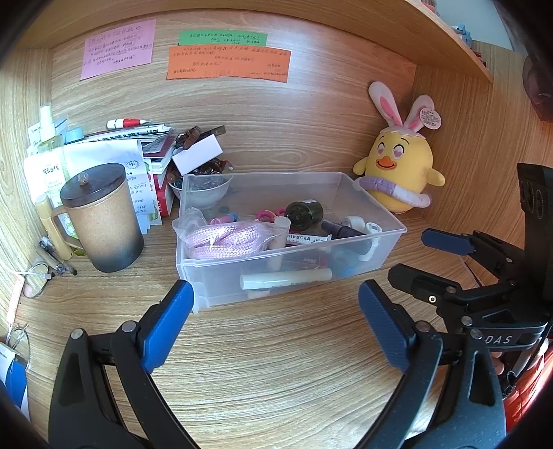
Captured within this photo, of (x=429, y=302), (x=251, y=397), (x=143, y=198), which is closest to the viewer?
(x=429, y=302)

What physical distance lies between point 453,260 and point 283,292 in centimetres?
34.4

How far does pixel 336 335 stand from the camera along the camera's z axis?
0.621 ft

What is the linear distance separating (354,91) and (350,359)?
0.451m

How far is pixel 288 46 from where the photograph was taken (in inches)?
10.77

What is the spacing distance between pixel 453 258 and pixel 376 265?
0.215m

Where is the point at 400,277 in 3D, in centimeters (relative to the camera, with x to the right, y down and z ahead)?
(8.4, 3.6, 12.3)

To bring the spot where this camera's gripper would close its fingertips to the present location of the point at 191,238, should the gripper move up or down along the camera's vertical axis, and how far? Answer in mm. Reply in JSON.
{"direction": "up", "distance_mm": 23}

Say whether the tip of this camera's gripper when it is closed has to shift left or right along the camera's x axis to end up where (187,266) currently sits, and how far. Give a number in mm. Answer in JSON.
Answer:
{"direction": "left", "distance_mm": 67}

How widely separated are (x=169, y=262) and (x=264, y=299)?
5.00 inches

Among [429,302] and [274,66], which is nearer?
[429,302]

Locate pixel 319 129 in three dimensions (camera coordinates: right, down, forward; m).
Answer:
(0.085, -0.189, 0.390)

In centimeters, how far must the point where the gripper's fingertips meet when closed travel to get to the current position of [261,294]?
9.3

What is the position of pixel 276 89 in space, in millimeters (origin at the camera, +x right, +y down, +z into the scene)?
(0, -237, 322)

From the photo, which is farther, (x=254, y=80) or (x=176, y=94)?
(x=254, y=80)

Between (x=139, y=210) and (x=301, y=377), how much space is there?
0.974 feet

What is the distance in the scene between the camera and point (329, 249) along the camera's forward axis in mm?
196

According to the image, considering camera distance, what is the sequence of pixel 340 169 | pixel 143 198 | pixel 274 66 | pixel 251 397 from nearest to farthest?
pixel 251 397, pixel 143 198, pixel 274 66, pixel 340 169

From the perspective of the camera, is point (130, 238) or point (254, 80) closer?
point (130, 238)

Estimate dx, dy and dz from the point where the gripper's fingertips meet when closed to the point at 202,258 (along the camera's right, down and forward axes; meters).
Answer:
(-0.056, -0.008, 0.022)

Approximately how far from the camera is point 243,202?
1.045ft

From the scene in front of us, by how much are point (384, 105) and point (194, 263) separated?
0.446 m

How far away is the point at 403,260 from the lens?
0.291m

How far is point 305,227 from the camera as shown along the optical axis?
0.273m

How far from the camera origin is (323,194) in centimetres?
35.5

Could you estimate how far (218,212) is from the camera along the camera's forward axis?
0.318 m

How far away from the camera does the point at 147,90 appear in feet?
0.831
